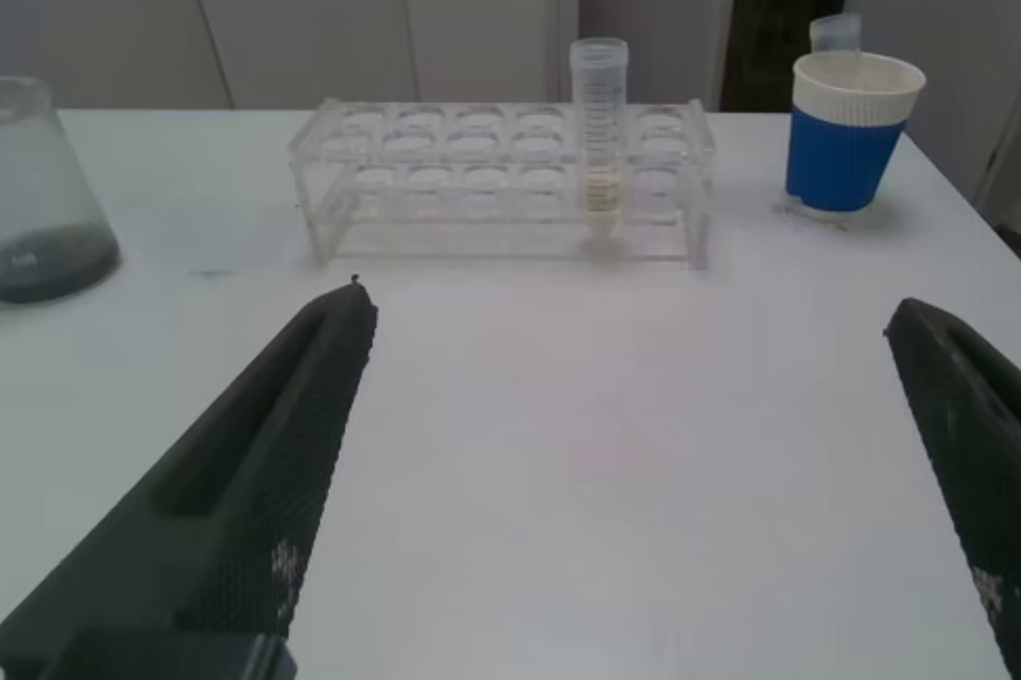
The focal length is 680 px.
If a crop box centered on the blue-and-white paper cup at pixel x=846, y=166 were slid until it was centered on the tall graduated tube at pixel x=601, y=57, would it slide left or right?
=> left
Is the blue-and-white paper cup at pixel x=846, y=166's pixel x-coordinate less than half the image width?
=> no
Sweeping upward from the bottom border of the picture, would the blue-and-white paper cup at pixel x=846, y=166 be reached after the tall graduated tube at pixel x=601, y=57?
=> no
